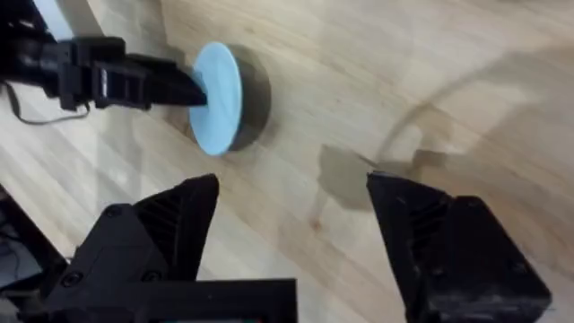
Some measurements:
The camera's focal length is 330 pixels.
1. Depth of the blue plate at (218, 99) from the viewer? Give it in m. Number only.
0.342
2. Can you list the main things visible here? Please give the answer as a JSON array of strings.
["light blue plate", "black robot gripper at upper left", "black gripper fingers at the bottom", "light wooden surface", "black cable"]
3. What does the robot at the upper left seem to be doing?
Holding or moving a plate
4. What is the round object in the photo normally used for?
Serving or holding food
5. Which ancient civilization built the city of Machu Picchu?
The Inca
